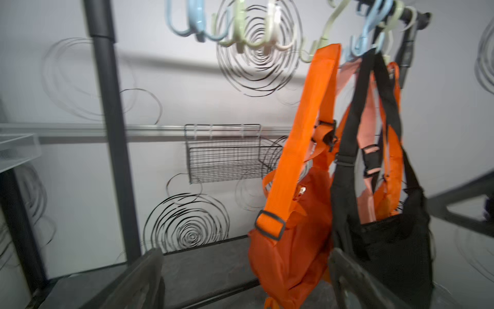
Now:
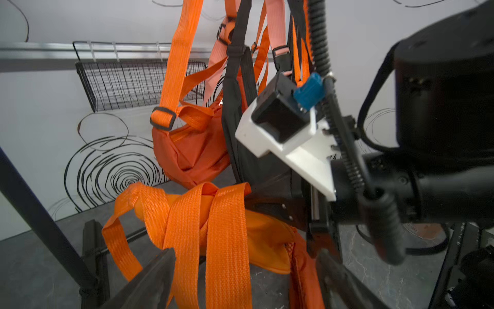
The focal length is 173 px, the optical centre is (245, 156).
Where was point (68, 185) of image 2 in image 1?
[146, 230]
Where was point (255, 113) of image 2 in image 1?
moved
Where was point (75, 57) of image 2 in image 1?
[183, 134]
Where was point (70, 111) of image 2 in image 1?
[166, 170]
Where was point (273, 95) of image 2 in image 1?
moved
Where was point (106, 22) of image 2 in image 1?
[209, 109]
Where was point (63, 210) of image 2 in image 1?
hidden
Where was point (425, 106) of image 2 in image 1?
moved
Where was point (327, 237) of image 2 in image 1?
moved
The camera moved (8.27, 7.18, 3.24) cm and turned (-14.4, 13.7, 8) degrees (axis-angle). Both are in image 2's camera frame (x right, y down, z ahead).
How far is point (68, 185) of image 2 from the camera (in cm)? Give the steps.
In image 1: (146, 230)
Lens distortion: small
With the camera's turn undone = (146, 230) rotated by (14.4, -13.7, -8) degrees = (104, 207)
Disparity in x = 104 − 68 = 36 px
Pixels from centre = 104 − 245 = -141 px
Depth = (focal length × move right − pixels from centre × move ahead) ÷ disparity = (173 × 8.27 − (-141) × 3.24) ÷ 36 = (1430.71 − (-456.84)) ÷ 36 = 1887.55 ÷ 36 = 52.4 cm
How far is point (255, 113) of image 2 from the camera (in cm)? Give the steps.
In image 1: it moved, so can't triangulate
Estimated depth ≈ 10.8 cm
